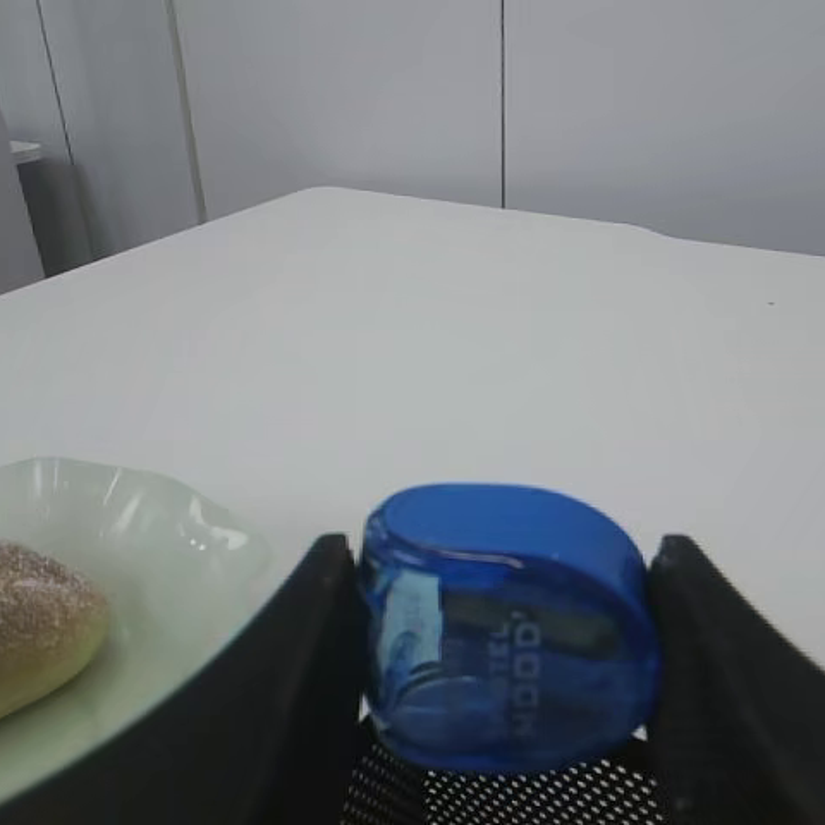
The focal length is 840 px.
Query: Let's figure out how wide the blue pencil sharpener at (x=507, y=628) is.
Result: 4 cm
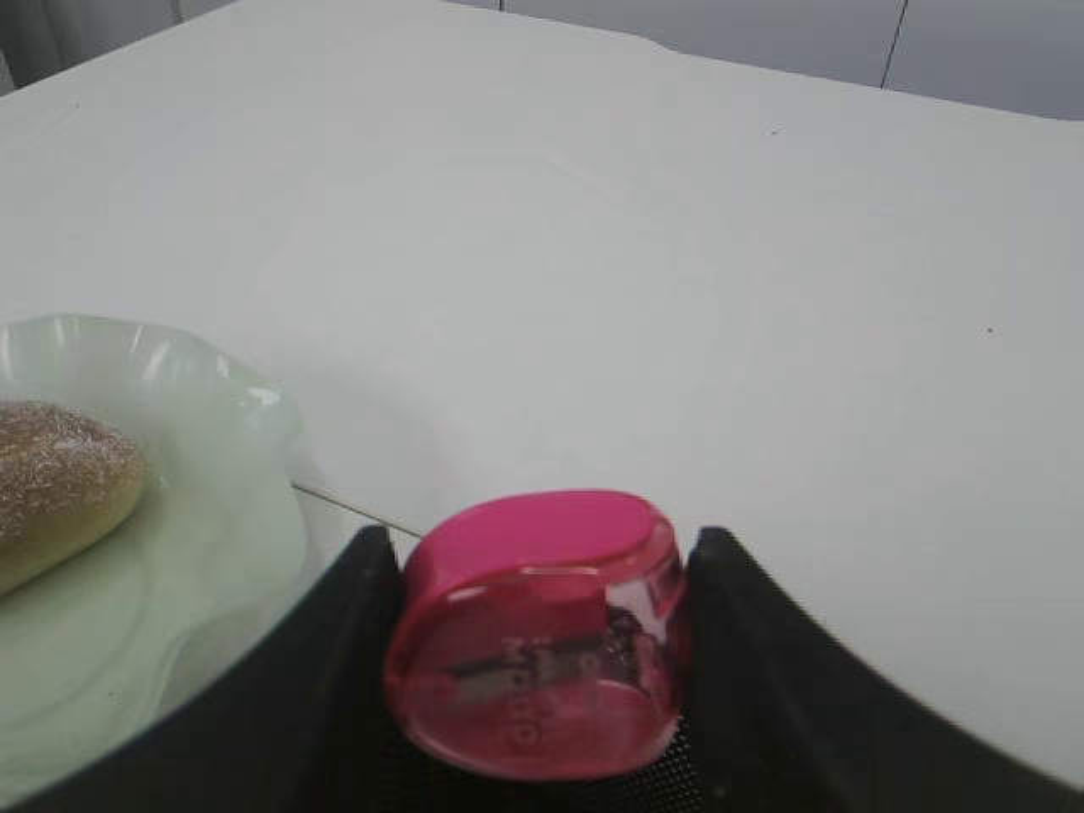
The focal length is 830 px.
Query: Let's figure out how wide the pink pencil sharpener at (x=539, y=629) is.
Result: 4 cm
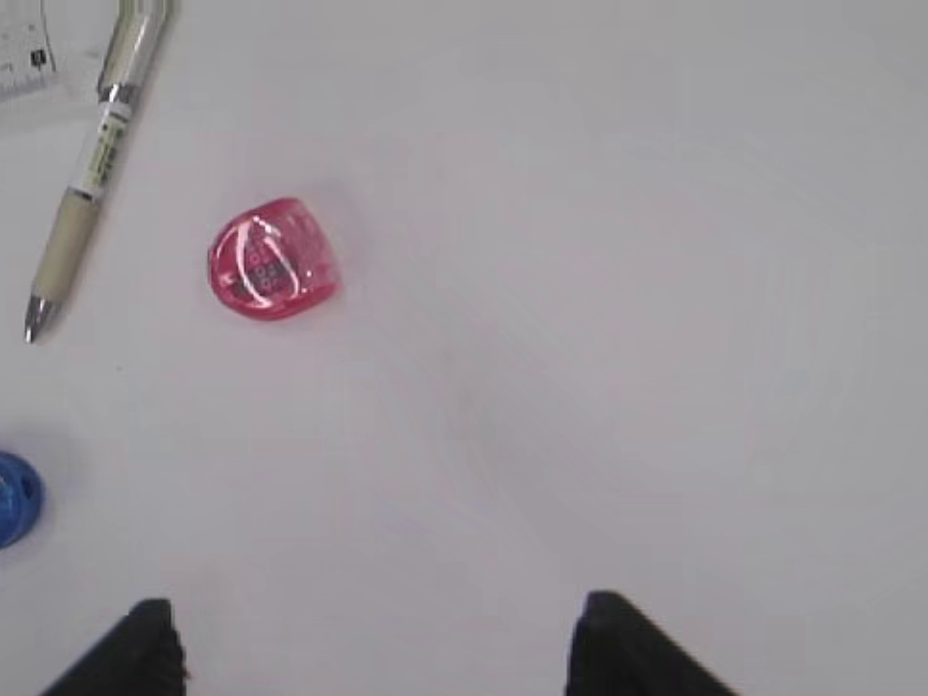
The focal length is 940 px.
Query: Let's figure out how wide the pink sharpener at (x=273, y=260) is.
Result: 4 cm
